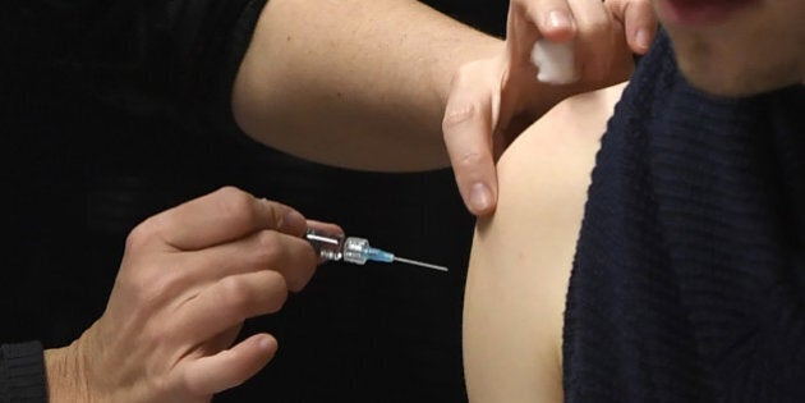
In reality, the white cotton ball seen at [555, 62] is 0.020 meters wide.
The span of the syringe seen at [355, 251] from edge to edge is 0.010 meters.
The range from the camera to the syringe seen at [355, 251] is 0.862 meters.
The syringe seen at [355, 251] lies at a distance from the white cotton ball seen at [555, 62] of about 0.157 meters.
